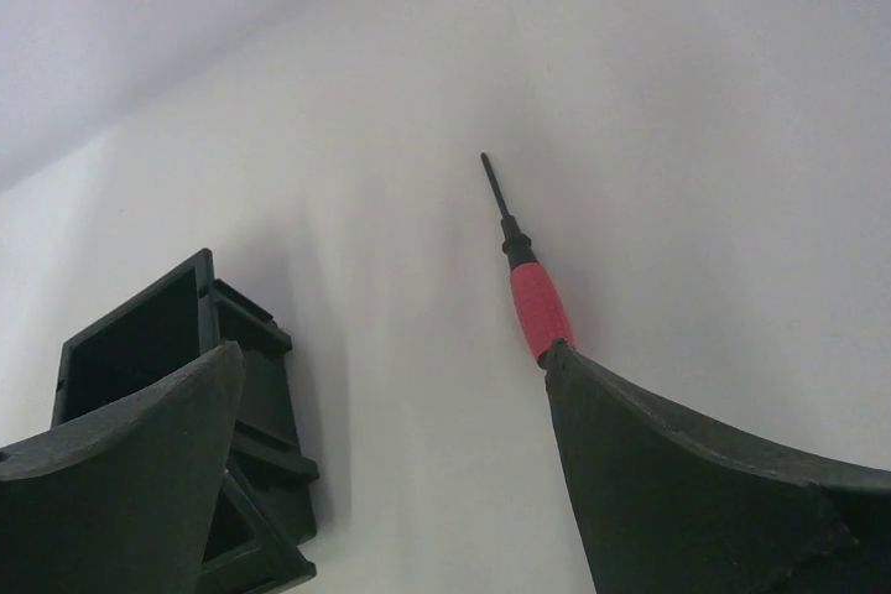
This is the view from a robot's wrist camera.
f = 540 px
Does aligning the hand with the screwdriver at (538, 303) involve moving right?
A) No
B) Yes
B
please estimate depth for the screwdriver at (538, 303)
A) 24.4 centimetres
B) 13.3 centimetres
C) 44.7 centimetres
A
